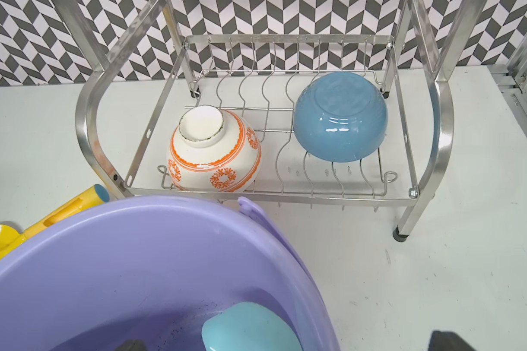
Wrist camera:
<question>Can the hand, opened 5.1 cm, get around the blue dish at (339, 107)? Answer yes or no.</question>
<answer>No</answer>
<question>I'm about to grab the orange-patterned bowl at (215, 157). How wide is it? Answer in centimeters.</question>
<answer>Probably around 9.8 cm.</answer>
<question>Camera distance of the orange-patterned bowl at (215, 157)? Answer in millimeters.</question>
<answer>Looks like 294 mm.</answer>
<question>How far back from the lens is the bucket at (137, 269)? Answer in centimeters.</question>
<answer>The bucket at (137, 269) sits about 20.1 cm away.</answer>
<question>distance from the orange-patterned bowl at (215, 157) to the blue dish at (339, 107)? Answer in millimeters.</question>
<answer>It comes to 143 mm.</answer>
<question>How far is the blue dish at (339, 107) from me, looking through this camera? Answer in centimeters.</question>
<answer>I'd estimate 31.6 cm.</answer>
